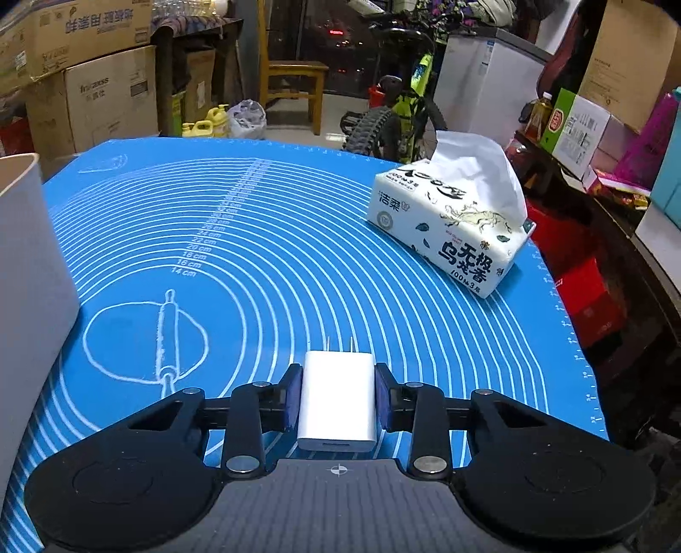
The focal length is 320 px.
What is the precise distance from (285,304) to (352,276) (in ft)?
0.19

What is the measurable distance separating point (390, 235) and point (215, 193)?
181mm

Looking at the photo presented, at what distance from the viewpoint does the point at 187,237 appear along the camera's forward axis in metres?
0.25

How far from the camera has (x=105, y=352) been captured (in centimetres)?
16.1

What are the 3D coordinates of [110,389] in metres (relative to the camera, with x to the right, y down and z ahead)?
(-0.135, 0.053, 0.146)

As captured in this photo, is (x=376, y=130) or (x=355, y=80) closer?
(x=376, y=130)

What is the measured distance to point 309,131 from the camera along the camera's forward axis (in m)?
1.75

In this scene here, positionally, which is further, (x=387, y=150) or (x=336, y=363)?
(x=387, y=150)

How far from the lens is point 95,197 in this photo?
0.28 metres

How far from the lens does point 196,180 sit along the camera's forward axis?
1.025ft

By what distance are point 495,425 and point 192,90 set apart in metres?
1.53

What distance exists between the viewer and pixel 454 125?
117.6cm

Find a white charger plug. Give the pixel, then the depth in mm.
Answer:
(336,403), 122 mm

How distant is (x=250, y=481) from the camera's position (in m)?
0.05

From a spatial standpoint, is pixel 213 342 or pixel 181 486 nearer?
pixel 181 486

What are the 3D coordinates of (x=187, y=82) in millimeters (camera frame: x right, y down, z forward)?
(-627, -896, 976)

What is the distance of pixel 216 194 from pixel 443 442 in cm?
30.8

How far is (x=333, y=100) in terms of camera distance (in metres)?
2.37
